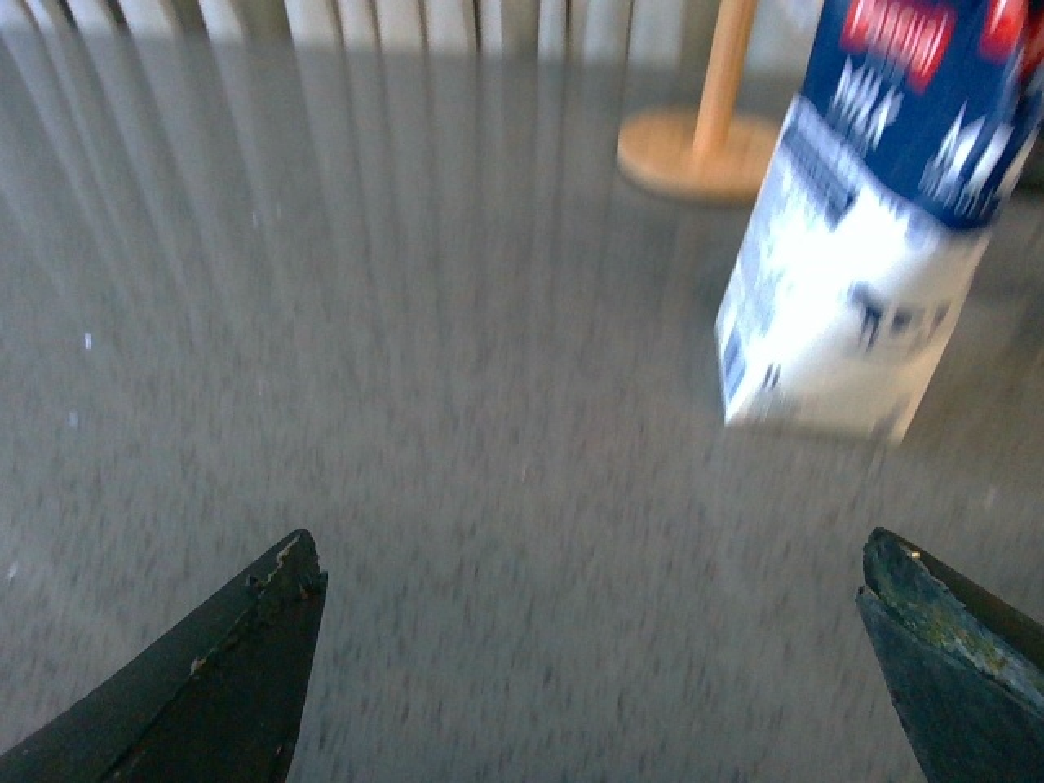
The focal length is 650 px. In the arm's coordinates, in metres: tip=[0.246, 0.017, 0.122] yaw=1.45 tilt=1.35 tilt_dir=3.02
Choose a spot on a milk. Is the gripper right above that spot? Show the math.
Milk: pixel (881, 229)
Going straight down, the gripper lands at: (543, 775)
Gap right in the picture ≈ 0.100 m
Gap up in the picture ≈ 0.118 m
Picture right, in the arm's axes = (cos(yaw), sin(yaw)) = (cos(1.45), sin(1.45)) = (0.121, 0.993)
Picture up, in the arm's axes = (-sin(yaw), cos(yaw)) = (-0.993, 0.121)
Move = gap right × picture right + gap up × picture up = 0.100 × (0.121, 0.993) + 0.118 × (-0.993, 0.121) = (-0.105, 0.114) m
Goal = tip + move = (0.246, 0.017) + (-0.105, 0.114) = (0.141, 0.131) m
Distance to move = √((-0.105)² + 0.114²) = 0.155 m
Lined up (within 0.02 m)? 0.155 ≥ 0.02, so no
